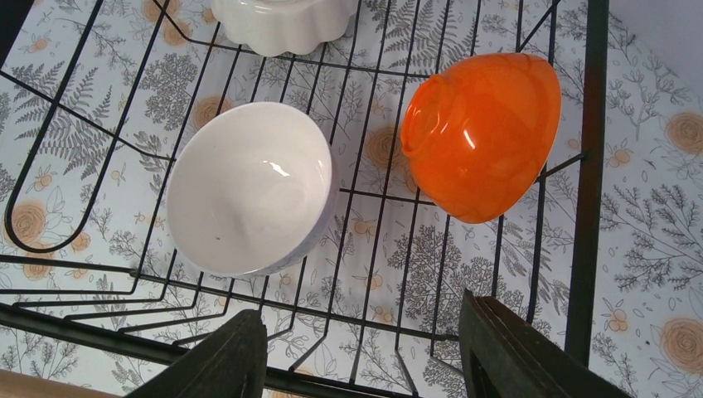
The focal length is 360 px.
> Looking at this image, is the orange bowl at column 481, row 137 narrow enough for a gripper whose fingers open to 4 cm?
No
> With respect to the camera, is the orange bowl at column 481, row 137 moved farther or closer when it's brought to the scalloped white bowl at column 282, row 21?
farther
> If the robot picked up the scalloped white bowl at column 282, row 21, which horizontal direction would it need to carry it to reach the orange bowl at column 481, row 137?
right
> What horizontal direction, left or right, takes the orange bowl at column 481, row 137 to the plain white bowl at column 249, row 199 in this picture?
left
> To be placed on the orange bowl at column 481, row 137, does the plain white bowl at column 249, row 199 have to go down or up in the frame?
up
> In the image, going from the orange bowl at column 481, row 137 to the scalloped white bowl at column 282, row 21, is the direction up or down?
up
